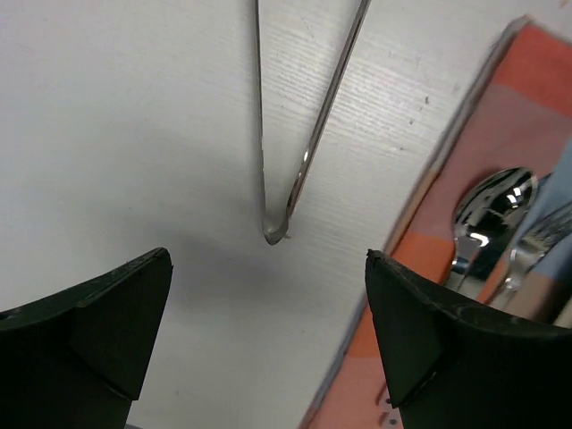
<question>I'd like the distance from the camera to the point at (131, 243). Measure in cm. No need to be exact. Say it as you would aloud.</question>
<answer>twenty-six centimetres</answer>
<question>Does the point at (310, 313) sit beyond the 61 centimetres mark from the camera? (Y/N)</question>
<answer>N</answer>
<question>Estimate the camera's range to the point at (34, 63). Measure in cm. No need to be exact. Say it as you would aloud.</question>
<answer>twenty-three centimetres</answer>
<question>Answer this for the image: the point at (402, 365) closer to the camera than the point at (312, 341)? (Y/N)</question>
<answer>Y</answer>
<question>How far off is the point at (230, 35) from whoever took this picture (cm)? No need to be exact. Say it as you would aloud.</question>
<answer>twenty-two centimetres</answer>
<question>Measure how far the point at (310, 313) and the point at (34, 63) are from each other. Measure in cm. No need to be exact. Say it as you would aloud.</question>
<answer>twenty-six centimetres</answer>
<question>Tell me the distance from the camera to the point at (206, 31). Measure in cm. No need to be exact. Say it as you would aloud.</question>
<answer>twenty-two centimetres</answer>
